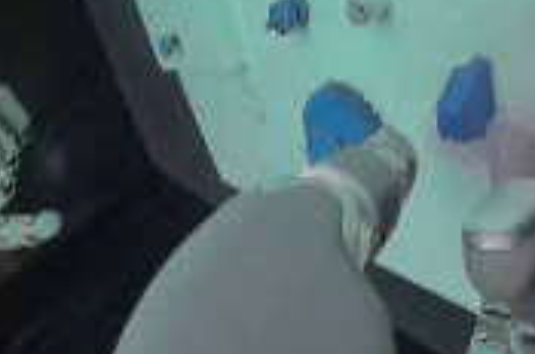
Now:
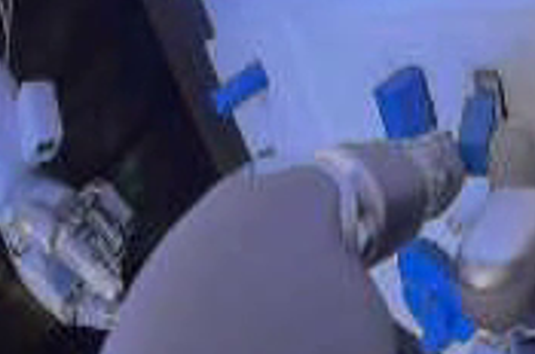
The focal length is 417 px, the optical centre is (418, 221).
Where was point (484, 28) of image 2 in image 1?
out of view
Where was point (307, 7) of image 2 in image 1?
out of view
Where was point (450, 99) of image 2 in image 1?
out of view
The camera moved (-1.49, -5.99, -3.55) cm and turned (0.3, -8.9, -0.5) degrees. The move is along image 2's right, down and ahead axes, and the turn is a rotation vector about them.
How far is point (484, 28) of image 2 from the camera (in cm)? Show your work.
Match in image 1: out of view, so can't triangulate
Depth by eye ≈ 12.9 cm
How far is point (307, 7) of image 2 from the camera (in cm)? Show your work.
Match in image 1: out of view, so can't triangulate
Depth by eye ≈ 19.8 cm
